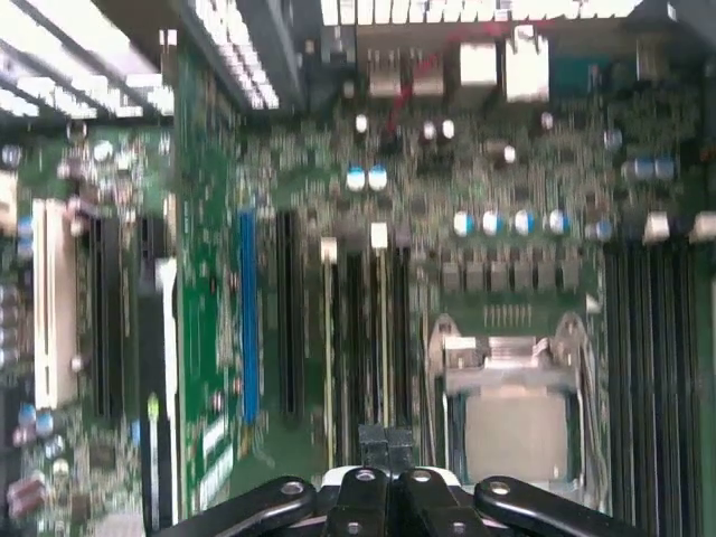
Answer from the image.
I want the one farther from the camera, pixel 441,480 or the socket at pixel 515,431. socket at pixel 515,431
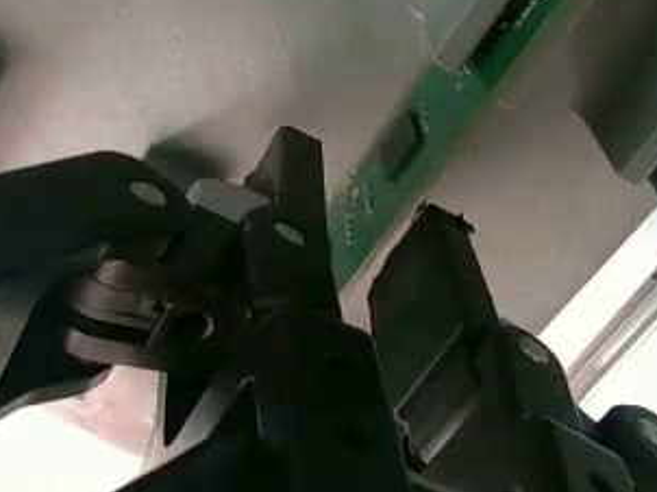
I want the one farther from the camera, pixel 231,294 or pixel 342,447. pixel 231,294
